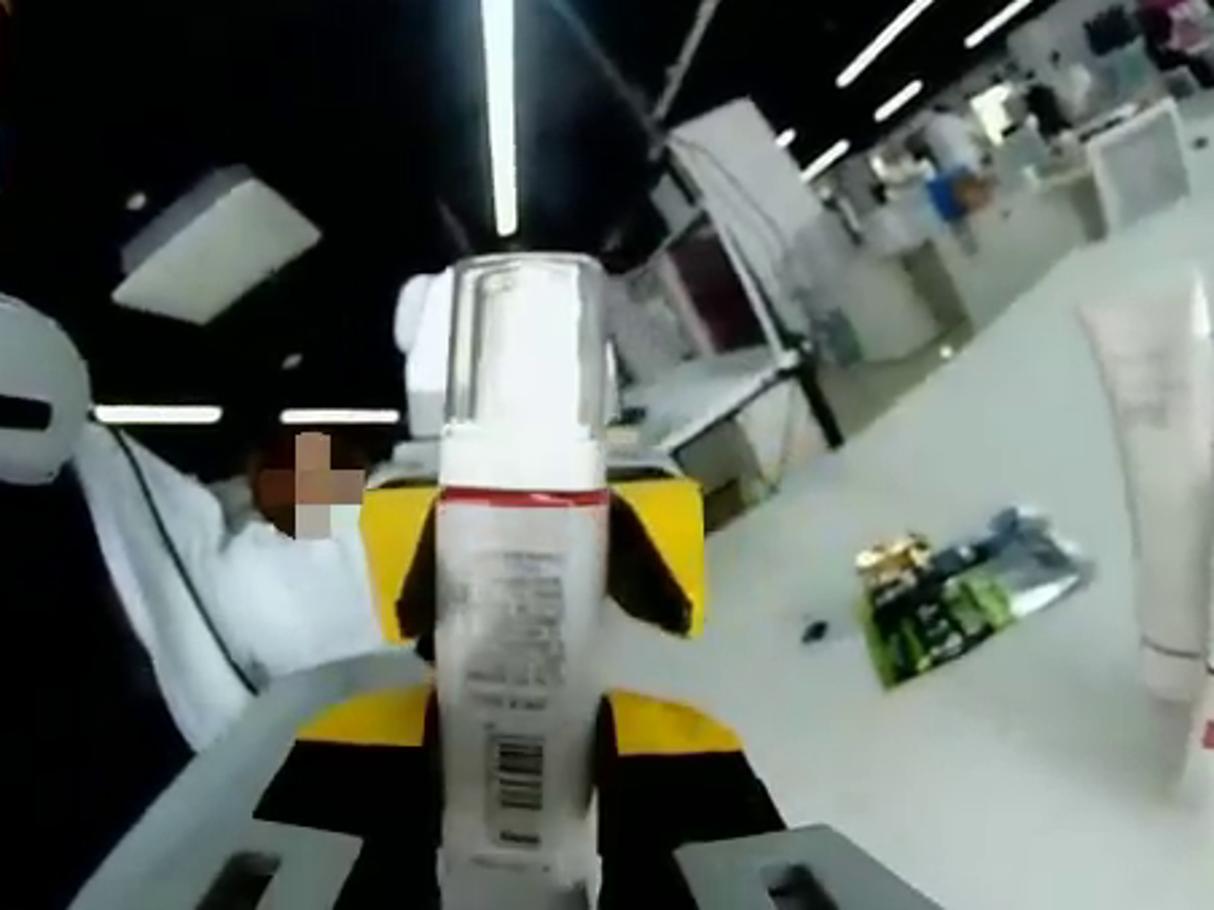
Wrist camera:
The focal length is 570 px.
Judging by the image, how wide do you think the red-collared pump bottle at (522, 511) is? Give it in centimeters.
2.8
